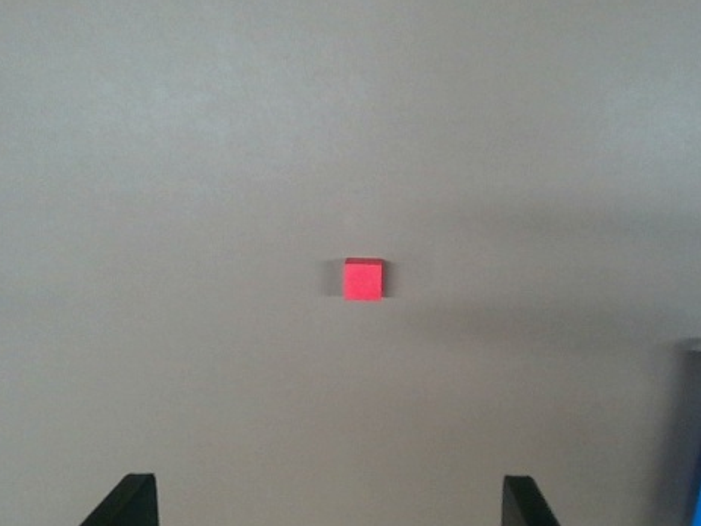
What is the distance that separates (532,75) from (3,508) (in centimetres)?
72.2

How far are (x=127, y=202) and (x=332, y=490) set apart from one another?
365mm

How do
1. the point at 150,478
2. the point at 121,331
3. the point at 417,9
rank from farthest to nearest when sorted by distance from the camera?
the point at 121,331, the point at 417,9, the point at 150,478

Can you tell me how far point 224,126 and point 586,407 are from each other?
45.3 centimetres

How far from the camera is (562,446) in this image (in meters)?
0.595

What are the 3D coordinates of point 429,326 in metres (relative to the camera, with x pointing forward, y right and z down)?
(0.583, 0.079, 0.064)

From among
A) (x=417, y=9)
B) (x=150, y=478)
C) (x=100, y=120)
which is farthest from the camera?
(x=100, y=120)

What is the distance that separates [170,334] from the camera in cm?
60.4

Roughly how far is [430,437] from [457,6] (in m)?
0.416

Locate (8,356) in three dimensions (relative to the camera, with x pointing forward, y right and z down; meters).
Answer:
(0.621, -0.360, 0.099)

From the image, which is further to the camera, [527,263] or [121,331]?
[121,331]

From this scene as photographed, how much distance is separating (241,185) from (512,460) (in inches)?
15.49

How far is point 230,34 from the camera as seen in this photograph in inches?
21.52

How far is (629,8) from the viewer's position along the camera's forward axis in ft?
1.700

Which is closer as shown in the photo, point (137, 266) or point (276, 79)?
point (276, 79)

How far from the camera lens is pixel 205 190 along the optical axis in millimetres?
575

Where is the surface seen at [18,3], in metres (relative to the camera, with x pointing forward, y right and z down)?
(0.556, -0.304, -0.237)

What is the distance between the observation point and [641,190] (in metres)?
0.545

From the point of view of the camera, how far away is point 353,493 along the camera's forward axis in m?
0.621

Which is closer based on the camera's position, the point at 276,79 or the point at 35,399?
the point at 276,79

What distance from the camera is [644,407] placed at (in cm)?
58.1

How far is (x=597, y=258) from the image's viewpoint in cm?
55.9

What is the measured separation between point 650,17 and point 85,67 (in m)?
0.516
